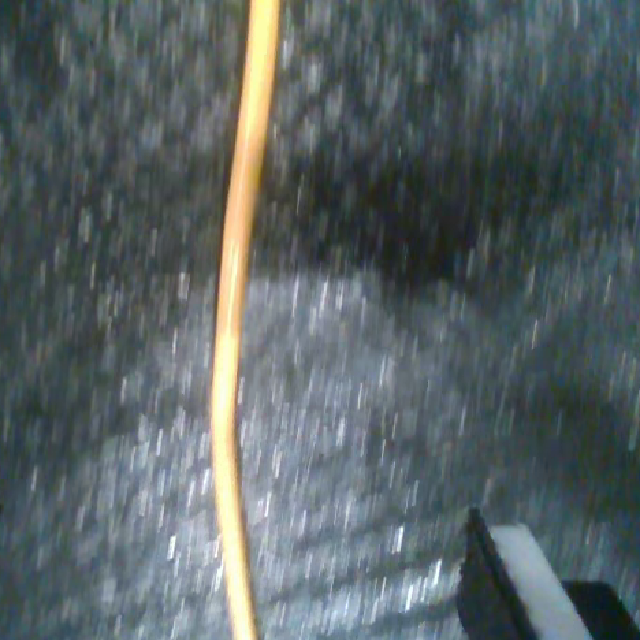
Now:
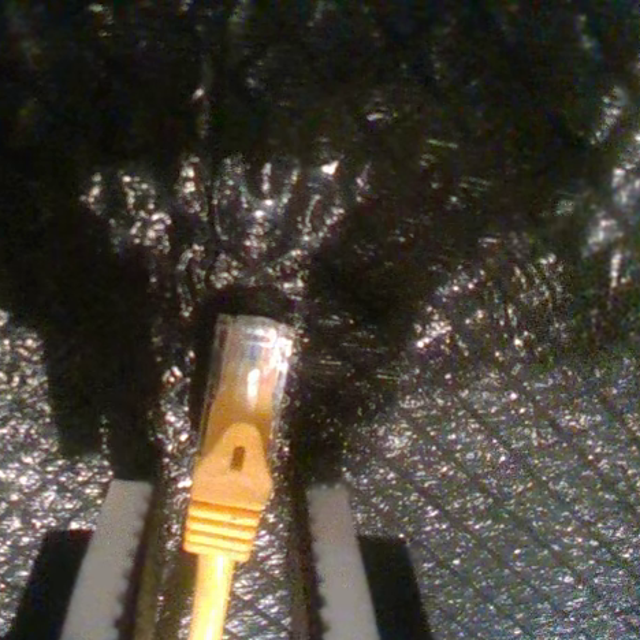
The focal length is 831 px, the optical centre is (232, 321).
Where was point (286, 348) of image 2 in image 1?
out of view
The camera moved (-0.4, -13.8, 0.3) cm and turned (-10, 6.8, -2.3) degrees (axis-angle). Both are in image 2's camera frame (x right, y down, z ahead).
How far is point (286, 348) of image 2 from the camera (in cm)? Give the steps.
Same point in image 1: out of view, so can't triangulate
Estimated depth: about 12.3 cm
